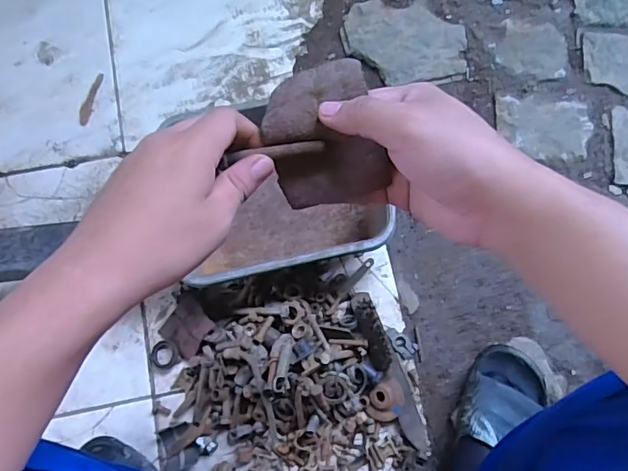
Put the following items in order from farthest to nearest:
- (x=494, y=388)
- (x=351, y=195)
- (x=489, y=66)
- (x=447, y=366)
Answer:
1. (x=489, y=66)
2. (x=447, y=366)
3. (x=494, y=388)
4. (x=351, y=195)

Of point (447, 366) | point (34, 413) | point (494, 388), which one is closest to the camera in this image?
point (34, 413)

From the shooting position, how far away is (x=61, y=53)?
898mm

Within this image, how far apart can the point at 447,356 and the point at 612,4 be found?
684 mm

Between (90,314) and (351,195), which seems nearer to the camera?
(90,314)

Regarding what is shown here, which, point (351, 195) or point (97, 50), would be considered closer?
point (351, 195)

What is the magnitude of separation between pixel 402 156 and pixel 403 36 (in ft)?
2.180

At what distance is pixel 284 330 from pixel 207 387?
0.135 meters

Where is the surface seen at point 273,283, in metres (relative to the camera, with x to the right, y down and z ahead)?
(-0.063, 0.075, 0.787)

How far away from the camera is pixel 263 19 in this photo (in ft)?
2.997

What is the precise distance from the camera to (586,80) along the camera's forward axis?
864 millimetres

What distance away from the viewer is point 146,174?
295mm

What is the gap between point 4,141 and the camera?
2.839 feet

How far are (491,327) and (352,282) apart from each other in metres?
0.231

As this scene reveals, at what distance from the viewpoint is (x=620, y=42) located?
34.35 inches

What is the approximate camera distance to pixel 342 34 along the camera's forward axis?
894 mm

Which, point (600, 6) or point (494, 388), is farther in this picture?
point (600, 6)

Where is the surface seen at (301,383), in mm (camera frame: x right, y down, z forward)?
(-17, 210, 710)

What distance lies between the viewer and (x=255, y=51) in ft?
2.950

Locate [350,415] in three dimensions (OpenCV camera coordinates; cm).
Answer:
(5.5, 27.1, 75.3)

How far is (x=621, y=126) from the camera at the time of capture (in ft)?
2.773

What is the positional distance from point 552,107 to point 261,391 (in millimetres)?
669

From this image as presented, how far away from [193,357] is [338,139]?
51.2 cm
